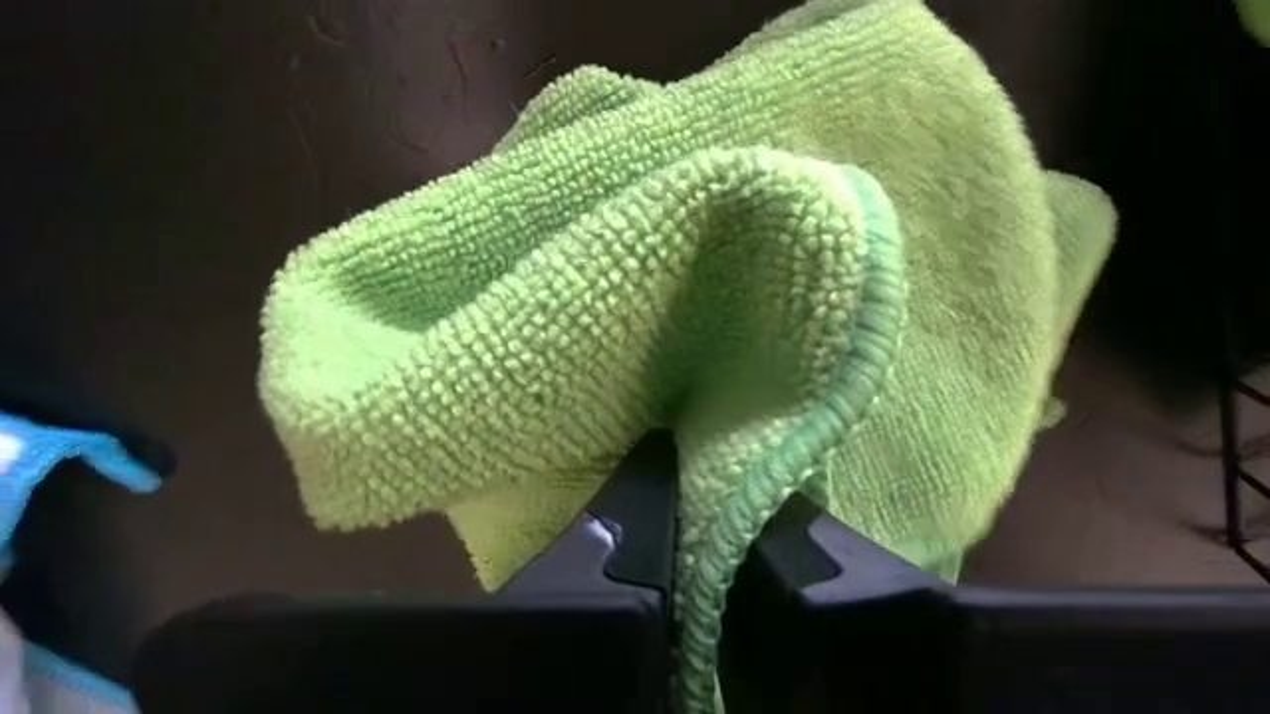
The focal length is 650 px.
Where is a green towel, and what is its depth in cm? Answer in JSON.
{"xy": [796, 298], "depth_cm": 8.8}
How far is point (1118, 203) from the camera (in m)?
0.169
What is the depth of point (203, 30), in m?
0.149
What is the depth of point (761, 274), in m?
0.091
